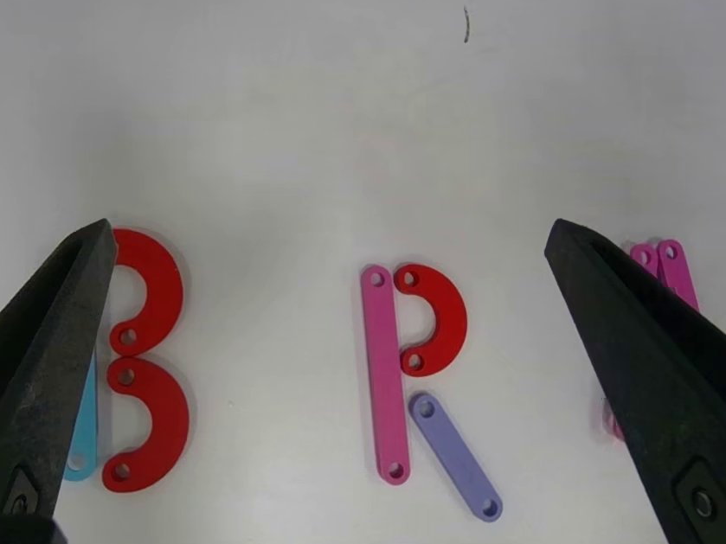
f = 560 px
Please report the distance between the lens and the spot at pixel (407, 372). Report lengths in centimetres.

That's 34.8 centimetres.

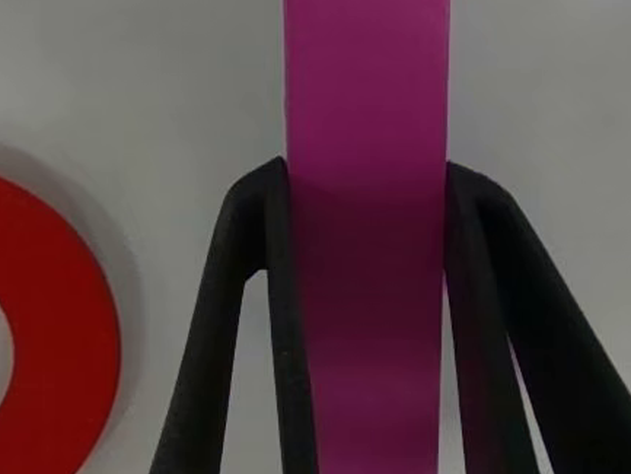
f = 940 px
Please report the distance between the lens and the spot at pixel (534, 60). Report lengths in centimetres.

That's 18.8 centimetres.

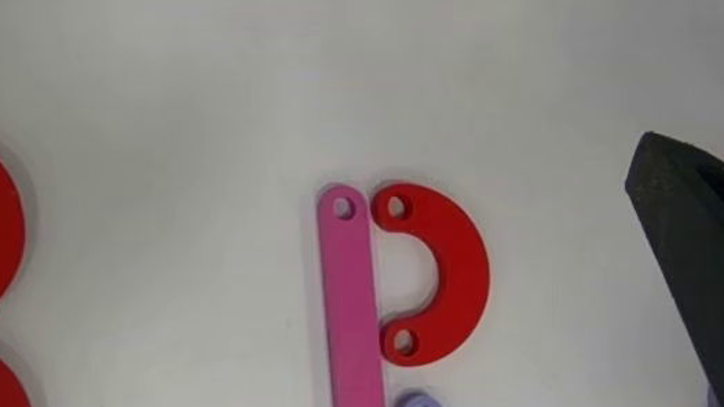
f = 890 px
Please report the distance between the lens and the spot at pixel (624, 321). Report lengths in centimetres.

That's 37.8 centimetres.

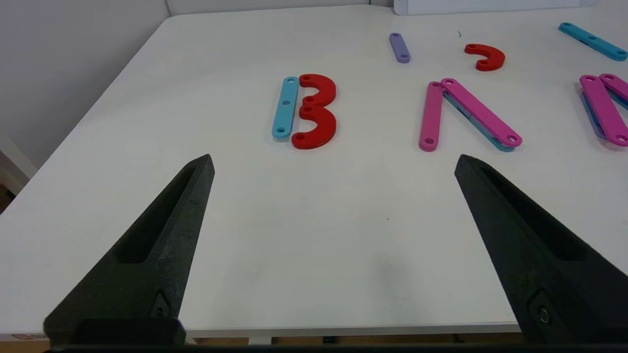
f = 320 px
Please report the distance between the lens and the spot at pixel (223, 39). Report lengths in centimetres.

That's 53.0 centimetres.

